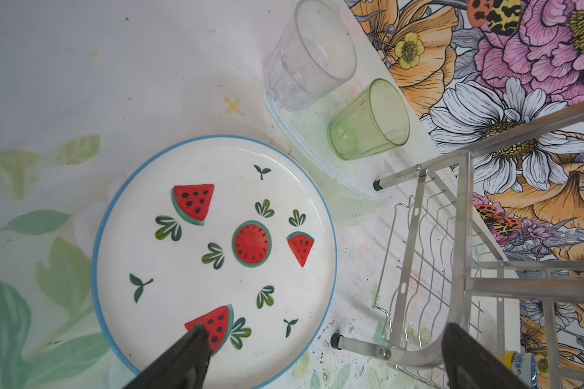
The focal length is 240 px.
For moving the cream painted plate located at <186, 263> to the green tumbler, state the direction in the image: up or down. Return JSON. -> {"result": "up"}
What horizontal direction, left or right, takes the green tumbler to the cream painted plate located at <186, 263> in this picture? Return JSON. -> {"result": "left"}
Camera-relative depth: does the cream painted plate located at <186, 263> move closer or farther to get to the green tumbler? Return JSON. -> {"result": "farther"}
